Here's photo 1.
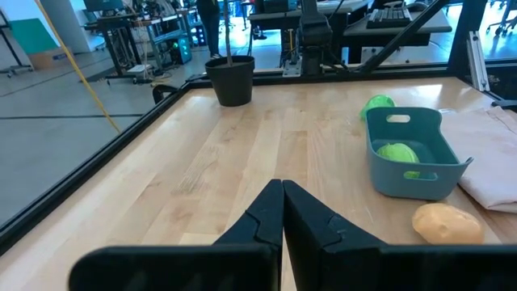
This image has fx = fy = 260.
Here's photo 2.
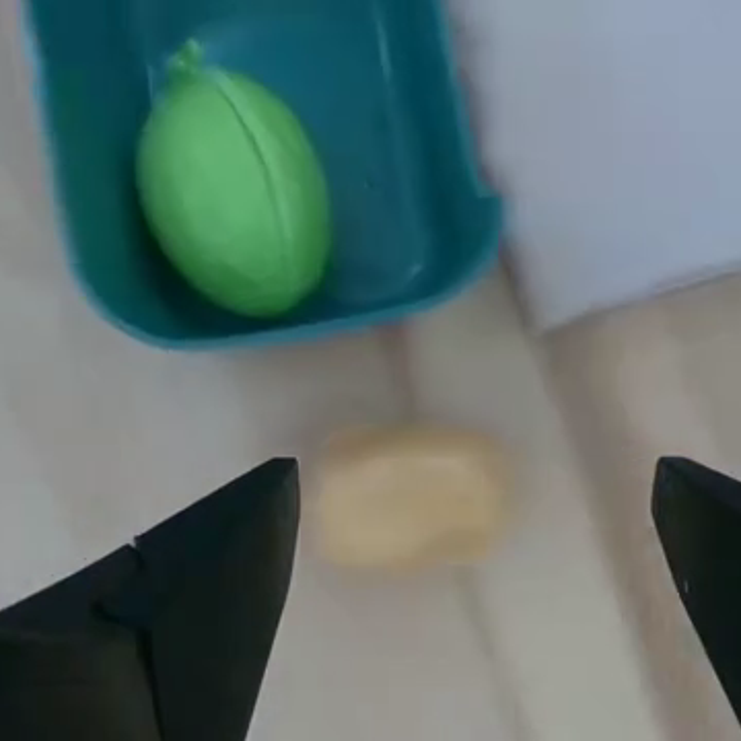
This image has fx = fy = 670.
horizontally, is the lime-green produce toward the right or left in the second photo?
Left.

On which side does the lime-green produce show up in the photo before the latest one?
Right.

